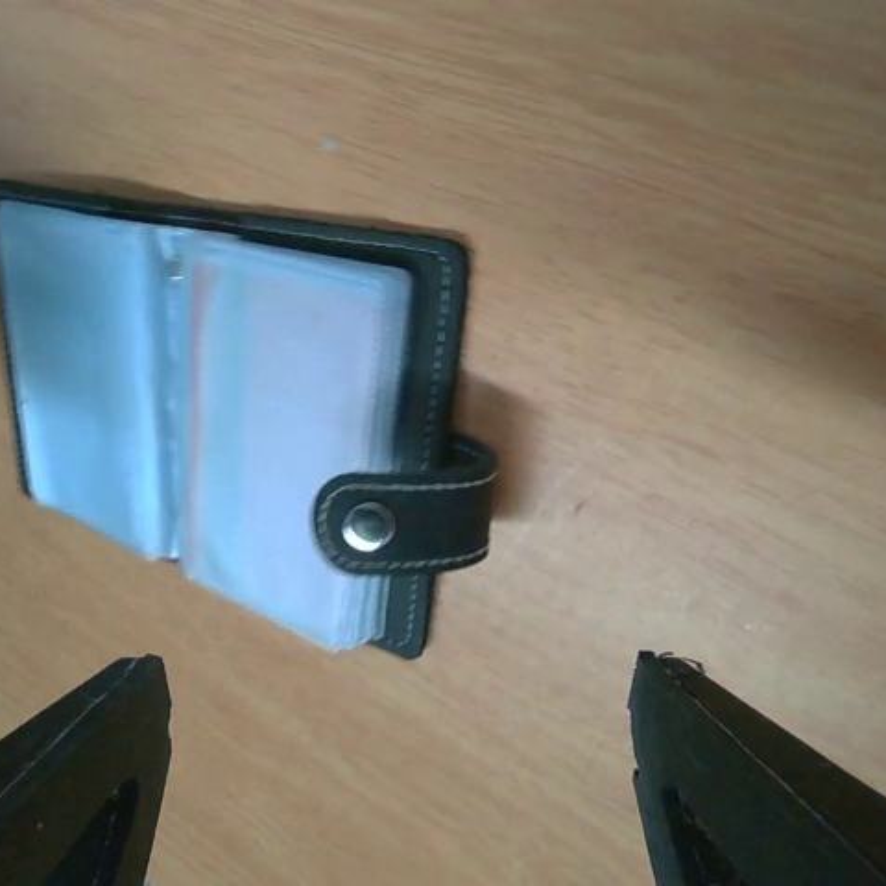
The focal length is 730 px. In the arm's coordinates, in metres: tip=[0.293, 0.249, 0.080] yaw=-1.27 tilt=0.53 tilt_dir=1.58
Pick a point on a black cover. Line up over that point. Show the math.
Black cover: pixel (434, 259)
Where the gripper would land: (568, 506)
Error right in the picture: about -0.029 m
Error up in the picture: about 0.051 m
Picture right, in the arm's axes = (cos(yaw), sin(yaw)) = (cos(-1.27), sin(-1.27)) = (0.296, -0.955)
Picture up, in the arm's axes = (-sin(yaw), cos(yaw)) = (0.955, 0.296)
Move = error right * picture right + error up * picture up = -0.029 * (0.296, -0.955) + 0.051 * (0.955, 0.296) = (0.040, 0.043) m
Target = tip + move = (0.293, 0.249) + (0.040, 0.043) = (0.333, 0.292) m
Length of the move = sqrt(0.040^2 + 0.043^2) = 0.059 m
Lined up already (within 0.02 m)? 0.059 >= 0.02, so no
